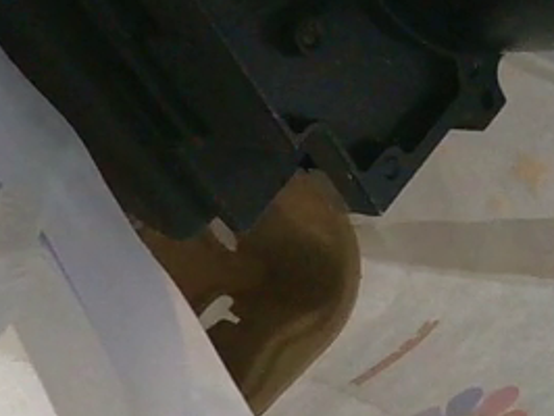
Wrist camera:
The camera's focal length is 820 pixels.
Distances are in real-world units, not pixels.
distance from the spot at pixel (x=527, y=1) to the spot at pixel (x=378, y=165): 27 mm.
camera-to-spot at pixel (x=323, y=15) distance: 111 mm.
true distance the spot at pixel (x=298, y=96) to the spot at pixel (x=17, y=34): 44 mm.
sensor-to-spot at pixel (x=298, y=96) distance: 110 mm.
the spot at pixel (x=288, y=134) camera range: 112 mm.
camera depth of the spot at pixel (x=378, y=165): 118 mm.
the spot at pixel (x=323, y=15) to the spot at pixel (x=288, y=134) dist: 16 mm.
